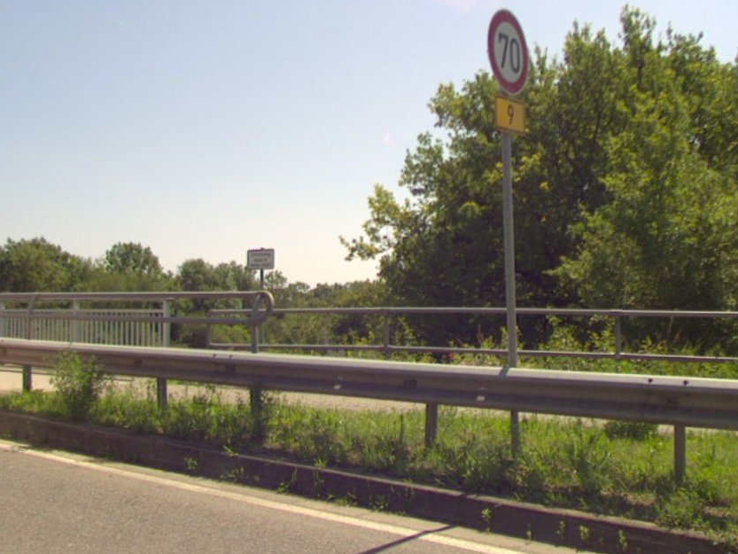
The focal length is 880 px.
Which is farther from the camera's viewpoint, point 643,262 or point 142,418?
point 643,262

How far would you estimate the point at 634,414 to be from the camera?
5701 millimetres

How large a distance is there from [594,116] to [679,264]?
11.2m

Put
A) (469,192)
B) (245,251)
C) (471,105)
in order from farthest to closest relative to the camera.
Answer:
(469,192) > (471,105) > (245,251)

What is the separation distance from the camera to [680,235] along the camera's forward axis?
54.3 ft

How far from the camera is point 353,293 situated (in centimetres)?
3522

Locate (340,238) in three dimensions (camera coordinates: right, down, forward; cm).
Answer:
(-81, -102, 2447)

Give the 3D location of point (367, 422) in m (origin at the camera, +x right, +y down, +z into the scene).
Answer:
(-0.03, 1.28, 8.02)

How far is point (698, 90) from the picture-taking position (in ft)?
87.4

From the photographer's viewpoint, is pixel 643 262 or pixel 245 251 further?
pixel 643 262

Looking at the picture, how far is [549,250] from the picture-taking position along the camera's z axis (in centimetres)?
2372

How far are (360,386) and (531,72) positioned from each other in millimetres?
2669

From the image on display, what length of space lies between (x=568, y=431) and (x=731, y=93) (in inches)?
850

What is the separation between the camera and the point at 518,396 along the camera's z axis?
621 centimetres

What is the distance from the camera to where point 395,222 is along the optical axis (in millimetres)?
25211

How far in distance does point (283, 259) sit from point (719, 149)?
728 inches

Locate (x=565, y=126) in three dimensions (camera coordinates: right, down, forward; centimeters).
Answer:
(609, -457, 2803)

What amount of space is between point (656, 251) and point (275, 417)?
11.6 meters

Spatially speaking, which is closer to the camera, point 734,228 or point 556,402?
point 556,402

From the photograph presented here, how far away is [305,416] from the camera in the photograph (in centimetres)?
811

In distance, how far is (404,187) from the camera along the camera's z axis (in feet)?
96.9

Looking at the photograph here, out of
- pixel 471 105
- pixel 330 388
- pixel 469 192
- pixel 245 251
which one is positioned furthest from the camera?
pixel 469 192

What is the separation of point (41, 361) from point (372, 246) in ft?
50.1
